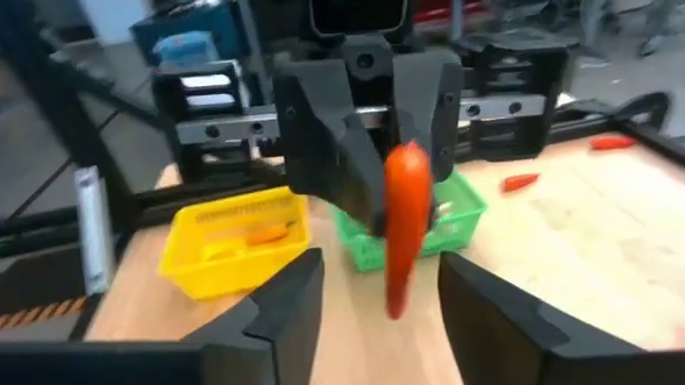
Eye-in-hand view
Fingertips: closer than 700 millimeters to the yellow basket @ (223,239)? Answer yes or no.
yes
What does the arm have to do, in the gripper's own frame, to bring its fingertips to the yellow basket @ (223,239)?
0.17 meters to the left, then 0.16 meters down, then 0.33 meters forward
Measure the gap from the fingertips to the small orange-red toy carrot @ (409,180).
approximately 0.03 meters
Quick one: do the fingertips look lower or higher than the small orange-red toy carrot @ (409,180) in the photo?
lower
